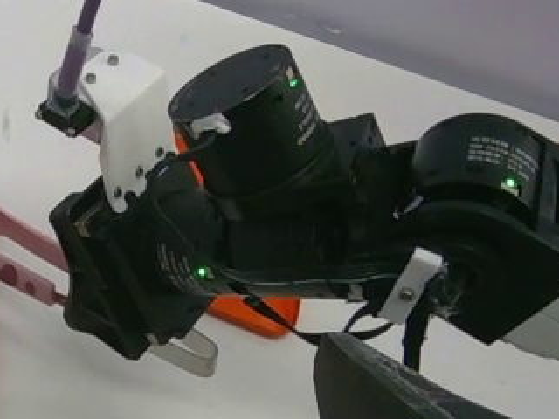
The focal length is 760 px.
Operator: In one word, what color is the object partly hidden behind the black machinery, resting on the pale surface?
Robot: Orange
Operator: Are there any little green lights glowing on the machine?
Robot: Yes, several small green lights are glowing on its black housings.
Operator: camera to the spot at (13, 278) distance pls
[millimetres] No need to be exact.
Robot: 482mm
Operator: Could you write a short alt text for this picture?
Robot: A black jointed robot arm with small lit indicators is seen against a pale surface.
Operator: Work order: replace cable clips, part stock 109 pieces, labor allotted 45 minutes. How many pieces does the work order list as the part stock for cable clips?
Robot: The work order lists a part stock of 109 pieces.
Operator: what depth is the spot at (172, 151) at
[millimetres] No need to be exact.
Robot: 401mm
